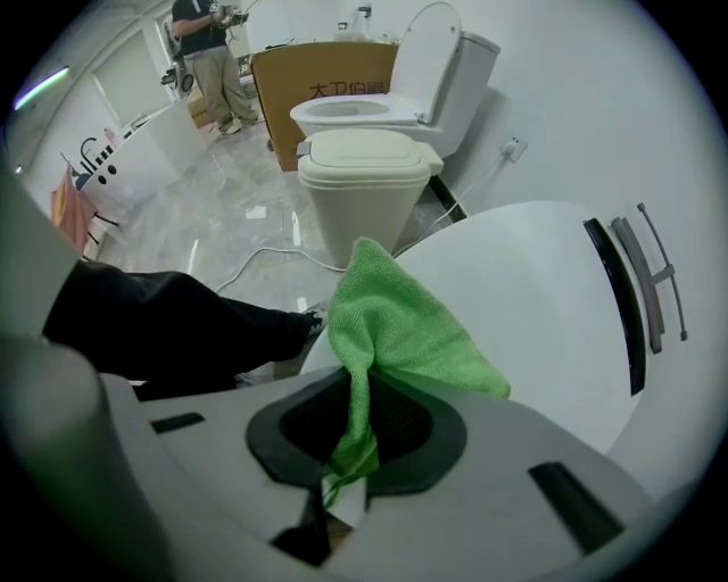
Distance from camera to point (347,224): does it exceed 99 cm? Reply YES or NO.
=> NO
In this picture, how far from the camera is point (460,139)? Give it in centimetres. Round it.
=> Looks like 45 cm.
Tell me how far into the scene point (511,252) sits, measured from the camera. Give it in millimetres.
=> The depth is 142 mm.
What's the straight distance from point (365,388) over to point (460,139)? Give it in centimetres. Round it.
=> Just about 77 cm.
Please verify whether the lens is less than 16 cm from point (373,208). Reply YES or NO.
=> NO
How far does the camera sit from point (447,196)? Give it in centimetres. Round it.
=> 75 cm from the camera.
